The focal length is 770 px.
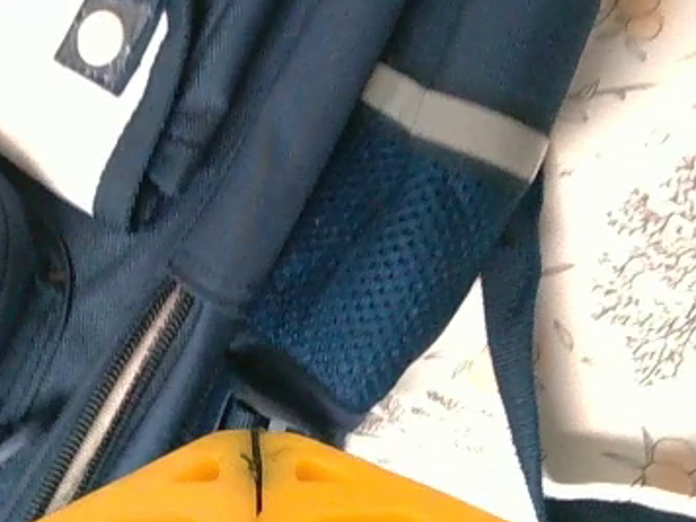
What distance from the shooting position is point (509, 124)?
17.2cm

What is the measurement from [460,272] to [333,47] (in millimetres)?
60

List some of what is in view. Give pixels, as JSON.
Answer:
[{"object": "mesh side pocket", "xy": [390, 239]}]

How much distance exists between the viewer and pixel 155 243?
193 millimetres

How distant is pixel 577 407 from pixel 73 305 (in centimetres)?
13.1

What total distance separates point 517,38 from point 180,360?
4.33 inches

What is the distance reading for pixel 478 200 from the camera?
0.578 feet

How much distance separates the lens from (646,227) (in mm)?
203

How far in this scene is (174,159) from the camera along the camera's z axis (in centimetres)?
18.7

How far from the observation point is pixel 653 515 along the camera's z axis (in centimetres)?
18.9

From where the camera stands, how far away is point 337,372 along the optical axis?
0.19 meters

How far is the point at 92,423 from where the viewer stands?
186 millimetres

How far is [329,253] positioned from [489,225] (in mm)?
38

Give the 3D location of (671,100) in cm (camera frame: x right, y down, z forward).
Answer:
(8.2, -4.1, 20.2)

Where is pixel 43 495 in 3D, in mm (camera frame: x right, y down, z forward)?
(-76, 59, 189)
